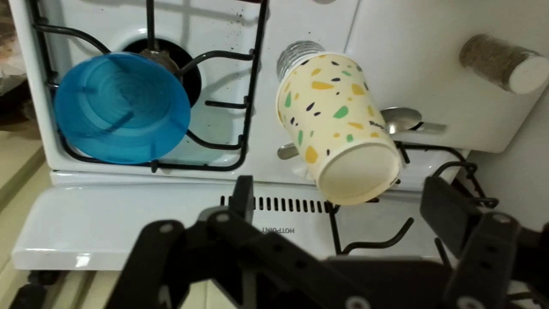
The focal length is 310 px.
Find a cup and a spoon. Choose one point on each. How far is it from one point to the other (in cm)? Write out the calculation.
Cup: at (330, 118), depth ≈ 22.1 cm
Spoon: at (403, 117), depth ≈ 40.9 cm
Offset in the image plane ≈ 12.8 cm
Depth offset = 40.9 - 22.1 = 18.8 cm
Total distance = √(offset in the image plane² + depth offset²) = √(12.8² + 18.8²) = 22.7 cm
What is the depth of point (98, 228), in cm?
37.8
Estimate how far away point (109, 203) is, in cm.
40.3
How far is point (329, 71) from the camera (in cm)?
25.5
